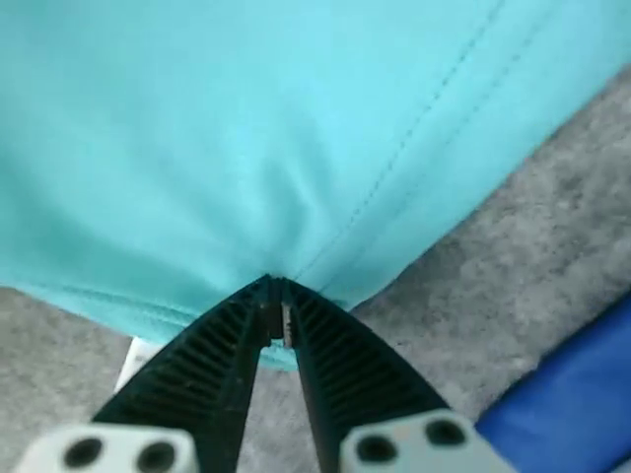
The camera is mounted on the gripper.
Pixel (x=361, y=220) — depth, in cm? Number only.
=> 11.8
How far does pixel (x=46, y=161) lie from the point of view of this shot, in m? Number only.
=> 0.116
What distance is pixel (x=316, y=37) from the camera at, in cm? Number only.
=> 9.9
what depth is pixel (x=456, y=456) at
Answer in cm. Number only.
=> 7.3
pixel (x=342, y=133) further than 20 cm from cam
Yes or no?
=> No.
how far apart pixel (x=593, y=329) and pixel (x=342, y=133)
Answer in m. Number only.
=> 0.090
